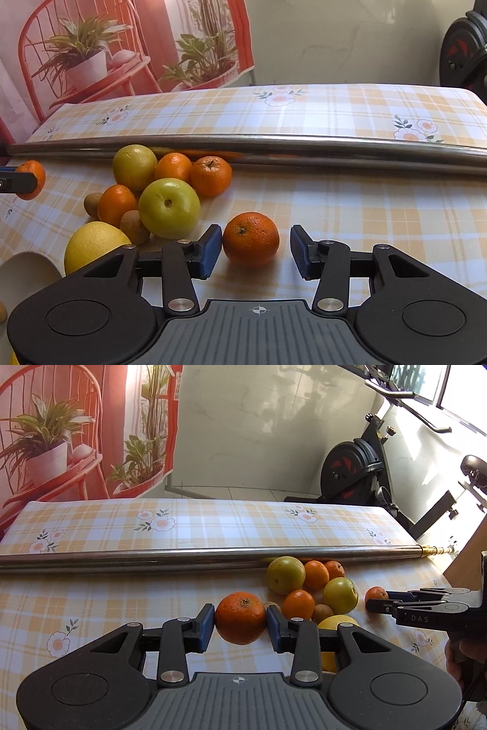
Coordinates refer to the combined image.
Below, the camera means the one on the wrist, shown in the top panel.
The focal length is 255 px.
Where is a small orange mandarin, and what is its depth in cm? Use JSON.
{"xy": [251, 238], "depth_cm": 15.2}
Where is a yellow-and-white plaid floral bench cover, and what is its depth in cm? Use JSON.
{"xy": [387, 205], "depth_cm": 18.3}
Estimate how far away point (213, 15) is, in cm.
86.5
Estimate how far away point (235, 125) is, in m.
0.296
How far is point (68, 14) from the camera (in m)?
0.472
